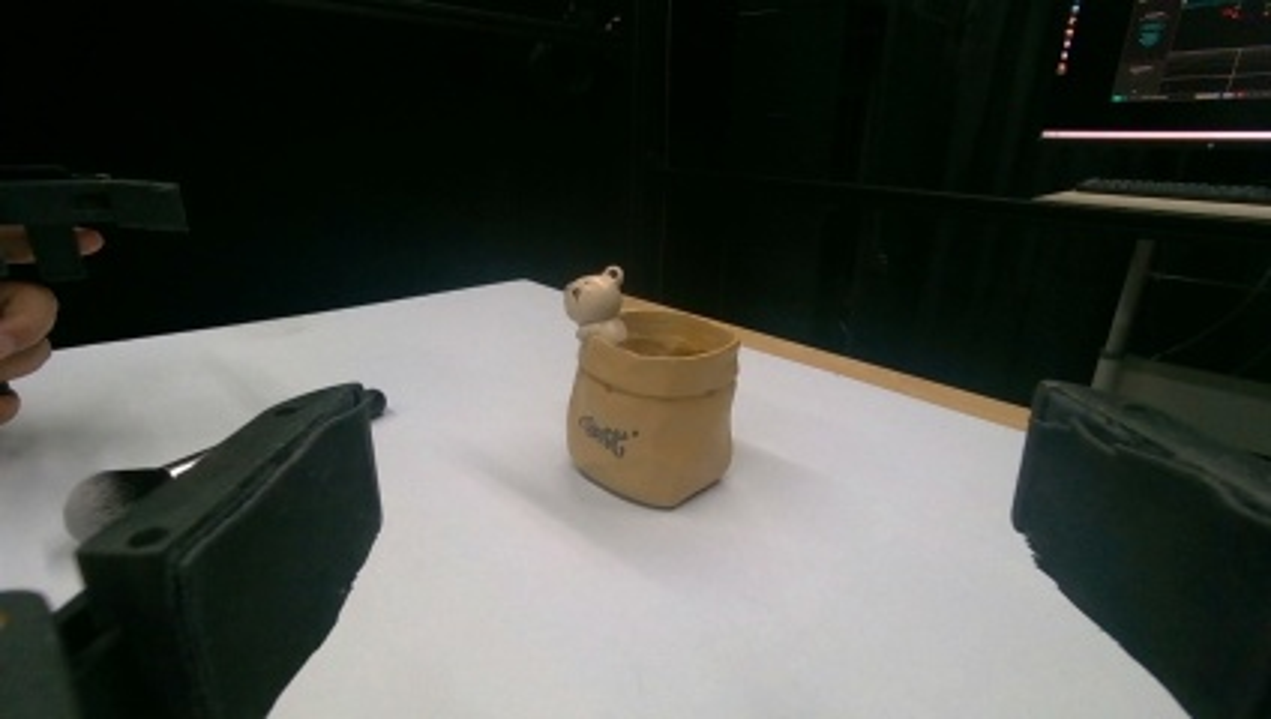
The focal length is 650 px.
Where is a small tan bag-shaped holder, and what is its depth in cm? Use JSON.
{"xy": [654, 381], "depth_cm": 28.6}
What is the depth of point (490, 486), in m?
0.323
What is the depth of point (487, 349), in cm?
52.2
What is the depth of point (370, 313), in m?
0.604
